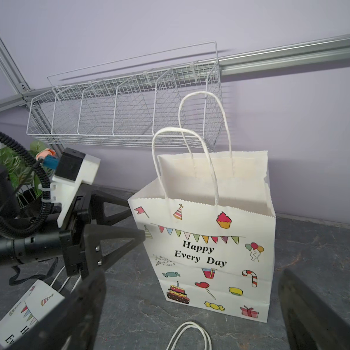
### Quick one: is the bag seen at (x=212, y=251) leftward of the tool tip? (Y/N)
N

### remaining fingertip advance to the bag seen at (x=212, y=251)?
About 0.143 m

